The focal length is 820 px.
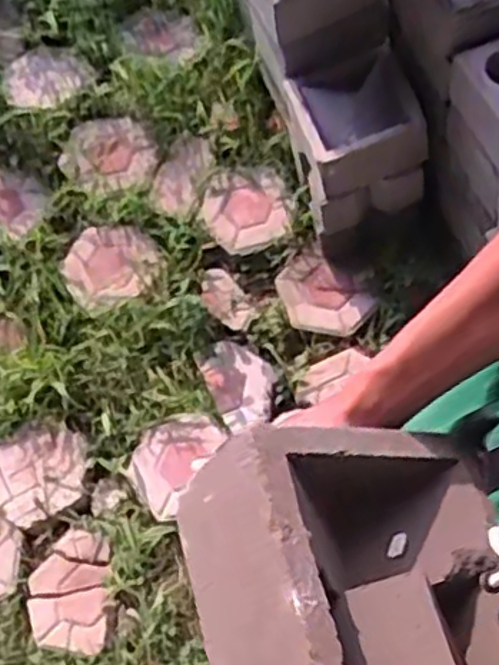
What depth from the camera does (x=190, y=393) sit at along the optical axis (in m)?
1.591

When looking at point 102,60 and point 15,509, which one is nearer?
point 15,509

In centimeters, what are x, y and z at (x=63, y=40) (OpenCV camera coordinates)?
(-41.1, -64.4, 197.1)

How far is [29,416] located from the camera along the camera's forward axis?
5.193ft

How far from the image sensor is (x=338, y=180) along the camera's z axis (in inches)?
58.98

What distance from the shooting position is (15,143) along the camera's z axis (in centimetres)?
180.9

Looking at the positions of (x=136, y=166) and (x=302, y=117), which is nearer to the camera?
(x=302, y=117)

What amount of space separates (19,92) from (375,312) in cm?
89.4

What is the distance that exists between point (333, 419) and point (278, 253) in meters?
1.211

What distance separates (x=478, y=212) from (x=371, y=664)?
1.090m

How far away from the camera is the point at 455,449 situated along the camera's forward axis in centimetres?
56.1

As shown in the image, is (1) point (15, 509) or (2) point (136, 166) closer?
(1) point (15, 509)

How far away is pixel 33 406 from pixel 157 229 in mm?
450

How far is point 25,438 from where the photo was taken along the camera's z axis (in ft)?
5.196

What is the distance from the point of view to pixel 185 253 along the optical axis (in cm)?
173.3

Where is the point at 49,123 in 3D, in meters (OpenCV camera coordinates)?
(-0.419, -0.433, 1.838)

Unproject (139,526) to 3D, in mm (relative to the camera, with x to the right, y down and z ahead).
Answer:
(-203, 359, 1499)

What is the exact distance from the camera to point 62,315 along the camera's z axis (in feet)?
5.454

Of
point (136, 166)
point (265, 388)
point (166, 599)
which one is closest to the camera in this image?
point (166, 599)

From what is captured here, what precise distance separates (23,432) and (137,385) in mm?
233

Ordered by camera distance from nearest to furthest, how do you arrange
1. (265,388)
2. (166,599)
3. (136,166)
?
(166,599) < (265,388) < (136,166)

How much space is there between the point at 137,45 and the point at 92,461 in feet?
3.157

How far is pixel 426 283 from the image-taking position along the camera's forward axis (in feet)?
5.242
